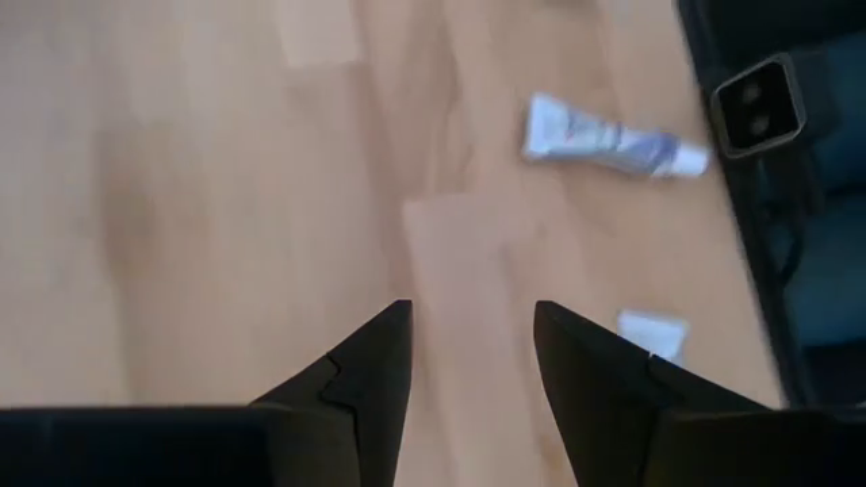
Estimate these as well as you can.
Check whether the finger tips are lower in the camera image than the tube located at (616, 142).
yes
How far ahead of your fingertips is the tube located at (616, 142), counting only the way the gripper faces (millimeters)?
140
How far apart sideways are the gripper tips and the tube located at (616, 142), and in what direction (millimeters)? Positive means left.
-84
